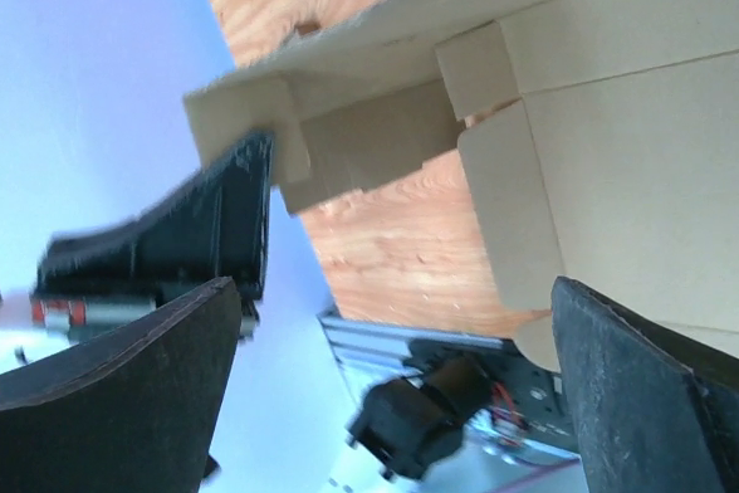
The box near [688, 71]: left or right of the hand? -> right
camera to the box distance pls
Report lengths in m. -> around 0.315 metres
